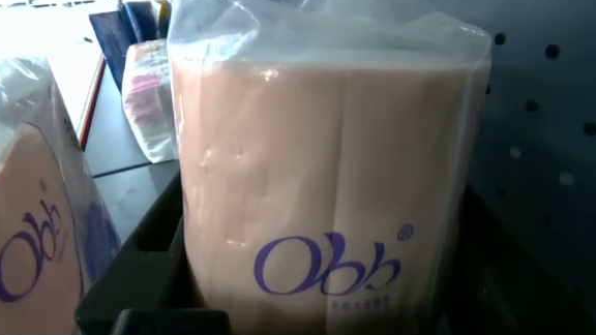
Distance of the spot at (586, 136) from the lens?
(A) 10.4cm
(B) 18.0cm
(B) 18.0cm

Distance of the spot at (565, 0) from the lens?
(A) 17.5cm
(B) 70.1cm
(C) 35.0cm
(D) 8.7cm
(A) 17.5cm

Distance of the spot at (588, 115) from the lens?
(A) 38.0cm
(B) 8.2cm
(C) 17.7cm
(C) 17.7cm

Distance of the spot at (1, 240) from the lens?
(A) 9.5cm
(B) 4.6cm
(A) 9.5cm

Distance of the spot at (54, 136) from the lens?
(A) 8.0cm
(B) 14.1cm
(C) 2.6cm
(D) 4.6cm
(B) 14.1cm

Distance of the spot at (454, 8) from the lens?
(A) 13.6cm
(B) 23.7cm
(B) 23.7cm

